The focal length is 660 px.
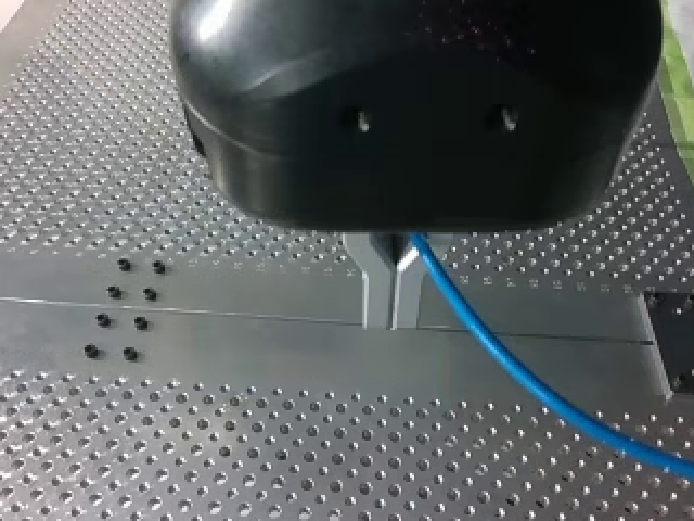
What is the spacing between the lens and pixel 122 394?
0.49 meters

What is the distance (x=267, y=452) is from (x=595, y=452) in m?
0.23

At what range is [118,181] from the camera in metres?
0.65

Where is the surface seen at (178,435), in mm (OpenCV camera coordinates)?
(-121, 125, 469)

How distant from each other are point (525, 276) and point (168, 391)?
0.32m

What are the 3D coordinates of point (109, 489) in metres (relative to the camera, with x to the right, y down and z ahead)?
(-0.161, 0.155, 0.442)

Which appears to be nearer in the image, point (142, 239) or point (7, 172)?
point (142, 239)

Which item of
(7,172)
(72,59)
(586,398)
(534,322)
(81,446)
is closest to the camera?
(81,446)

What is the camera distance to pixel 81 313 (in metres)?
0.54

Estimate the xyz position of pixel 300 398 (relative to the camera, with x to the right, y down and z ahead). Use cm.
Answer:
(-3.5, 10.4, 49.2)

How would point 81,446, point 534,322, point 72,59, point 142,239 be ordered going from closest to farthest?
point 81,446
point 534,322
point 142,239
point 72,59

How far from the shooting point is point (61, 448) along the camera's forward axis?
1.509 ft

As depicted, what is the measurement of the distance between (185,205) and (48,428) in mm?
241

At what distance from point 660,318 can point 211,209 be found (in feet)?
1.33

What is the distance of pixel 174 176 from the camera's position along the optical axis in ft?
2.14

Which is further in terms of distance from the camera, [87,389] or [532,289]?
[532,289]

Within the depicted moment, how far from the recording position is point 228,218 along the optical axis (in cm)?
61.7

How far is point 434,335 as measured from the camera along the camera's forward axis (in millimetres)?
534

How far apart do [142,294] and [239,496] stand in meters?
0.20

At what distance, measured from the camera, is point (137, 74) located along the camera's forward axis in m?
0.77

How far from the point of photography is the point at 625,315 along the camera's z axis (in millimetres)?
553

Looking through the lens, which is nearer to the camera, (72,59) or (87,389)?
(87,389)

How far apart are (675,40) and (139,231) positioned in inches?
27.61
